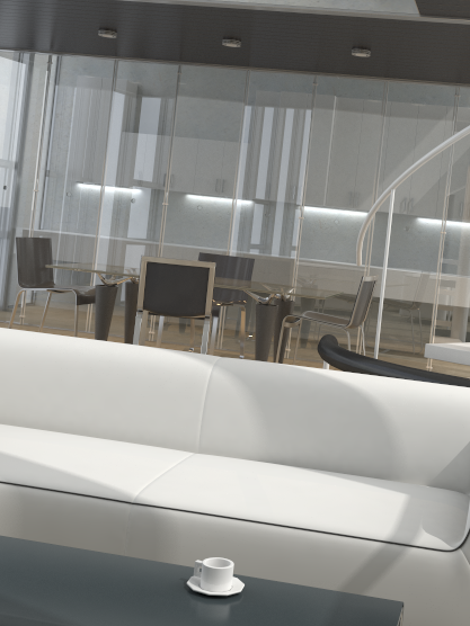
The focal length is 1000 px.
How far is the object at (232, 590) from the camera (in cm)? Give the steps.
Edges: (185, 584), (244, 585)
Physical size ≈ 13.8 cm
Size in pixels = √((244 − 185)² + (585 − 584)²) = 59 px
Depth = focal length × physical size / size in pixels = 1000 × 13.8 / 59 = 233.9 cm
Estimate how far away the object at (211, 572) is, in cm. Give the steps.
Edges: (193, 574), (233, 574)
Physical size ≈ 9.2 cm
Size in pixels = 233 − 193 = 40 px
Depth = focal length × physical size / size in pixels = 1000 × 9.2 / 40 = 230.0 cm
